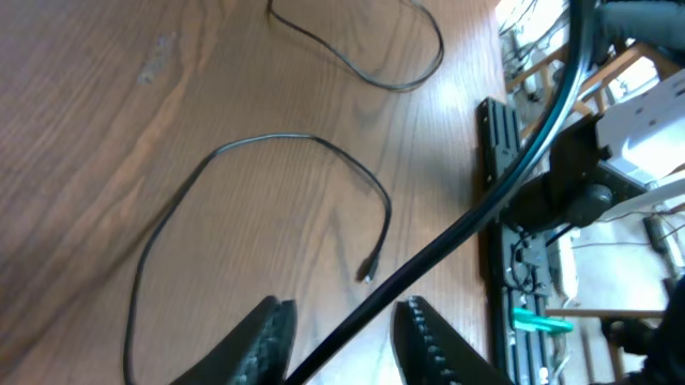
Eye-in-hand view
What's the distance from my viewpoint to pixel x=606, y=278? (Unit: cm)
172.5 centimeters
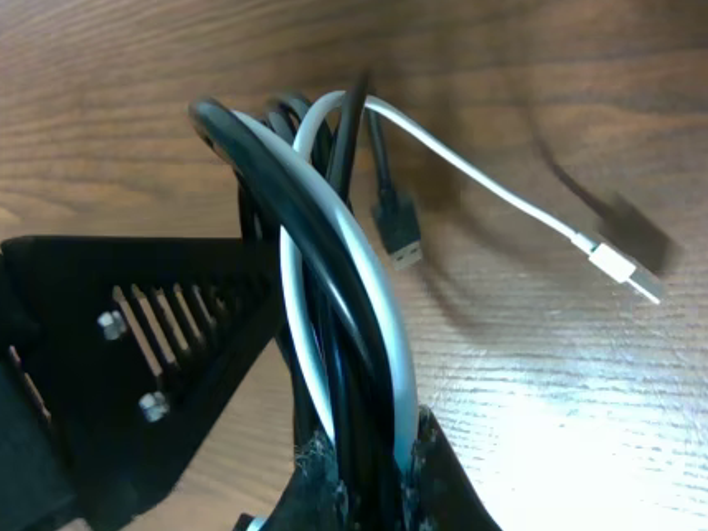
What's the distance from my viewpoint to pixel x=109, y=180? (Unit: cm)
34.9 centimeters
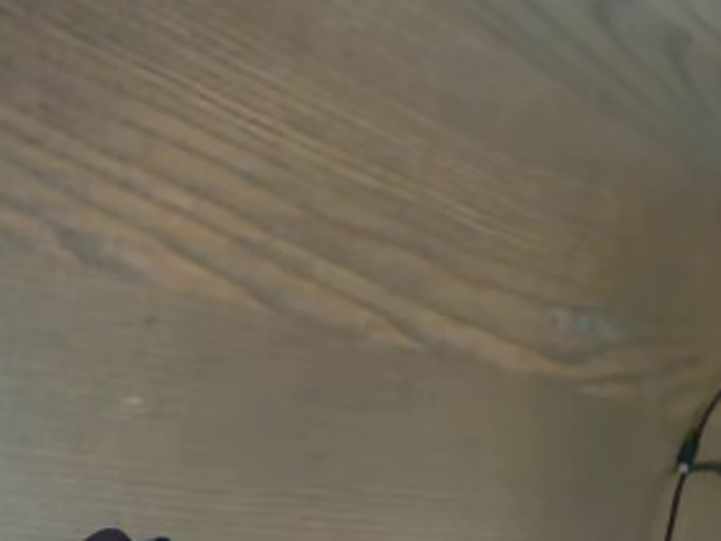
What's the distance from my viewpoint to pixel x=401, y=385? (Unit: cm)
46.6 centimeters
